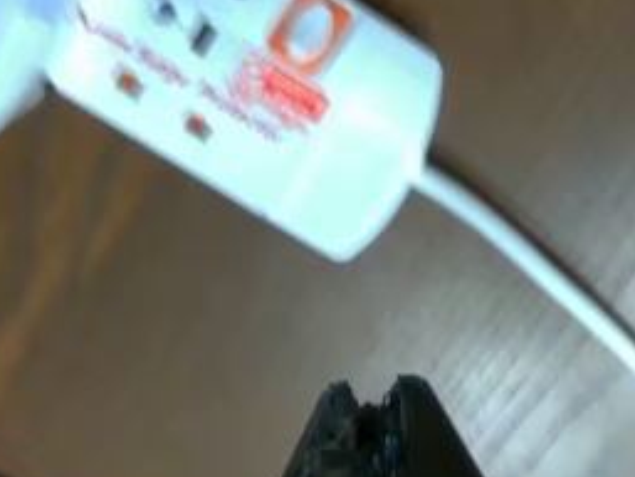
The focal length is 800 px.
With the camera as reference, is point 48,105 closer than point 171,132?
No

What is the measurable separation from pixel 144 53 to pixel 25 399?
5.40 inches

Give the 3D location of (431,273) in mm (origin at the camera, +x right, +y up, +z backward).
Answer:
(37, -11, -262)

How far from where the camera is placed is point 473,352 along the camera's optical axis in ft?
0.889

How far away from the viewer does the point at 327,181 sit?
8.95 inches

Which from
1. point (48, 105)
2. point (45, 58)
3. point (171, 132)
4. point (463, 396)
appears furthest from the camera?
point (463, 396)

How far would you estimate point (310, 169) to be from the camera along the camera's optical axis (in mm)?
226

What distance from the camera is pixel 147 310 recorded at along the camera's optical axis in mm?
273

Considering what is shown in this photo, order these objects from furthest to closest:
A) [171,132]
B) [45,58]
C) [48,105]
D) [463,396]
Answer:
[463,396] > [48,105] > [171,132] > [45,58]

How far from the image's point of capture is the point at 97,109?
0.742 feet

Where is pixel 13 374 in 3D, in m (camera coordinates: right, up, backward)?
(-0.103, -0.046, -0.285)

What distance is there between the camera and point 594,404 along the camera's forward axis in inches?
10.82

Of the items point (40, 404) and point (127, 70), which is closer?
point (127, 70)

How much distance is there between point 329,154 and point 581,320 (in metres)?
0.106

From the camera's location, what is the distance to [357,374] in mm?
277

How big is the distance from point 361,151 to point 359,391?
9.4 cm

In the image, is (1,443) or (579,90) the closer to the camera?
(579,90)

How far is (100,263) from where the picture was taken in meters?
0.269

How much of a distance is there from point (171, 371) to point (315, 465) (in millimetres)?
211

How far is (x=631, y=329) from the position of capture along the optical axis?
265mm

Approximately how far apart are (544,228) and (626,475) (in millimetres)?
97

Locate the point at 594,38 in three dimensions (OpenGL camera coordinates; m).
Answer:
(0.084, 0.060, -0.234)
